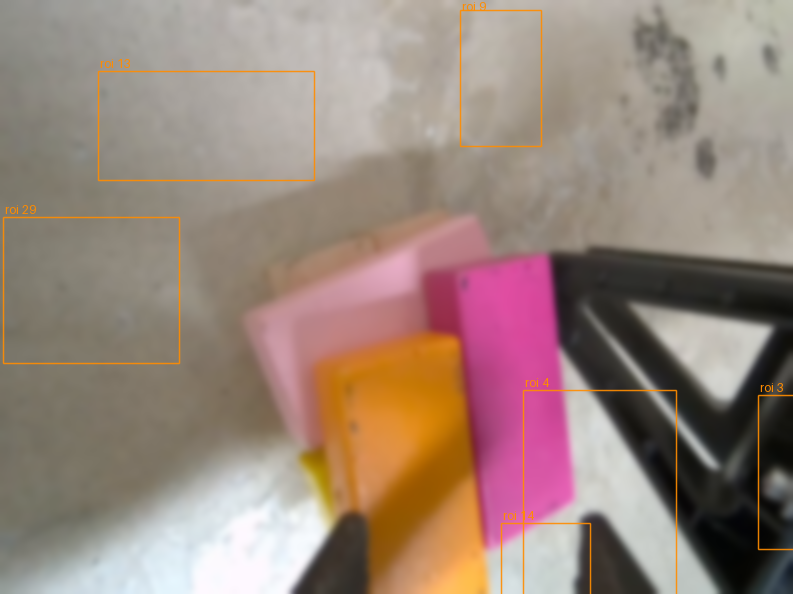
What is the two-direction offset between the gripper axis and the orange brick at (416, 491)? 1.1 centimeters to the left and 0.0 centimeters up.
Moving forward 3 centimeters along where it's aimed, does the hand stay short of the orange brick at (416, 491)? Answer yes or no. No.
